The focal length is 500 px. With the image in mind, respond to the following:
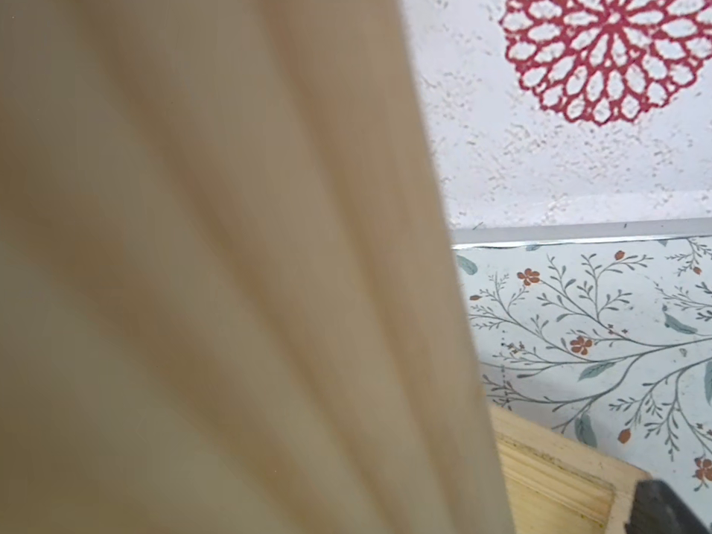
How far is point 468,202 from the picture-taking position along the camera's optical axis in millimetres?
483

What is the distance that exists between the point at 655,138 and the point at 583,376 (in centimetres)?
21.3

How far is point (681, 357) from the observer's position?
0.312 metres

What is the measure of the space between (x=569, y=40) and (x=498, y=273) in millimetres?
188

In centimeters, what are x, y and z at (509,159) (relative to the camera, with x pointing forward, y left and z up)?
(44.0, -14.4, 9.4)

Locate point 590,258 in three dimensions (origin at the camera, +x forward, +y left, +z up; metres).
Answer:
(0.399, -0.203, 0.007)

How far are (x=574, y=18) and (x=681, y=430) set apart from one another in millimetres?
285

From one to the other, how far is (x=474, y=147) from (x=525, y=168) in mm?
53

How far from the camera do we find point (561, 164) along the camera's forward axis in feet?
1.409

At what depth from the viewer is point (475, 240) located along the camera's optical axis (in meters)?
0.473

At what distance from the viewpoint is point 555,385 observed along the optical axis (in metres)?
0.333

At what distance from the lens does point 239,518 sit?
0.042 metres

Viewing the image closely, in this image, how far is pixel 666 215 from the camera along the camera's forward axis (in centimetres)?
42.2

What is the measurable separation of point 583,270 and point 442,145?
0.166m

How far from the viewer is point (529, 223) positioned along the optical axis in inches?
18.60

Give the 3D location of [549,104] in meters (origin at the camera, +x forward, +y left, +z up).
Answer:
(0.395, -0.166, 0.130)

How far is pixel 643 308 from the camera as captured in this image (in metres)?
0.348
